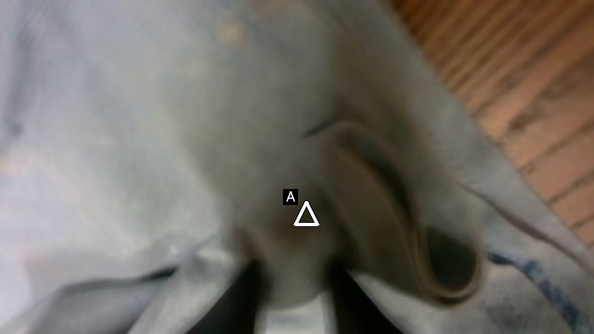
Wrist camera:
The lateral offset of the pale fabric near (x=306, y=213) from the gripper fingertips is 4 mm right.
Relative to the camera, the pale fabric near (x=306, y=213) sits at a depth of 90 mm.
